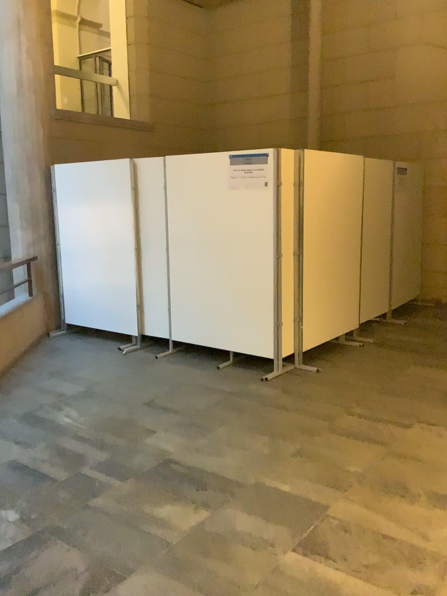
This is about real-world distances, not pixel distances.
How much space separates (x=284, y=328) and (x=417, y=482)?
80.1 inches

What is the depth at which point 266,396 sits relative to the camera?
4.30 m

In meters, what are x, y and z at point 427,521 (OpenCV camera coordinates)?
(0.96, 1.04, 2.61)

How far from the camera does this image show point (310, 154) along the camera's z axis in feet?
15.4

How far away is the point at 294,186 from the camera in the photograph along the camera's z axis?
15.2 feet

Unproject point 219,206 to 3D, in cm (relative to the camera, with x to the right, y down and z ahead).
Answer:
(-4, -81, 490)

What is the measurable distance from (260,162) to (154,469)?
266 cm

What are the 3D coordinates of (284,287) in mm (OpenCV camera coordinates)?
(520, -92, 4708)

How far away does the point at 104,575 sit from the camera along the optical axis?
7.54ft

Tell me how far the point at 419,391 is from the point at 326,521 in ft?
6.46

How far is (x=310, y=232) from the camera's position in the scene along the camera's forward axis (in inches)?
191

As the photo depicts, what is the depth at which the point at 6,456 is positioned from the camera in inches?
132

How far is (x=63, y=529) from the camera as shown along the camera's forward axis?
263cm

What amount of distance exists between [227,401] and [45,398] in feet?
4.59

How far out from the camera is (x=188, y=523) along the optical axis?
2635 mm

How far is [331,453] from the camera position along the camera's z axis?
3.31m

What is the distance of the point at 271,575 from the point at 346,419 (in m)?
1.69

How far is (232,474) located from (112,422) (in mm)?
1118
